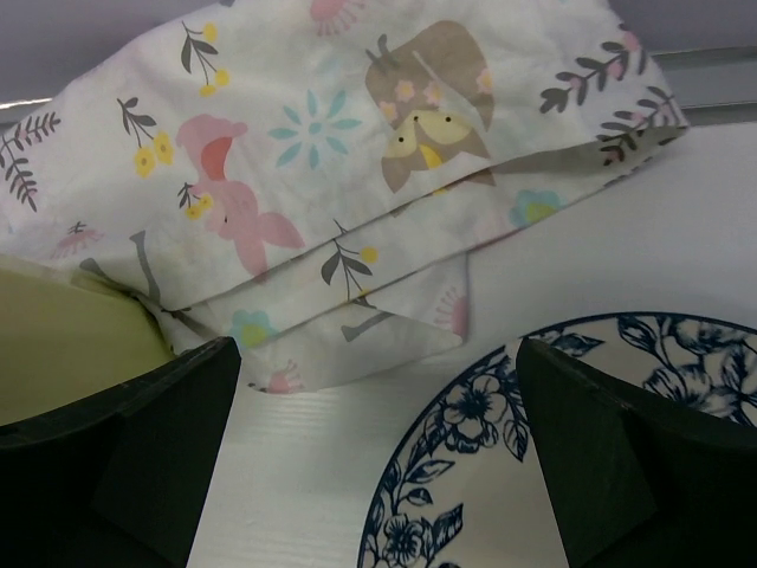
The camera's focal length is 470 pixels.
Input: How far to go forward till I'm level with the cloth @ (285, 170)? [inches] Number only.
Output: 3.7
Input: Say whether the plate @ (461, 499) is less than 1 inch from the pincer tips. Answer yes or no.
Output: no
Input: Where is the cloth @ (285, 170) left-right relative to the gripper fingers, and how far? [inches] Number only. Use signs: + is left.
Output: +1.6
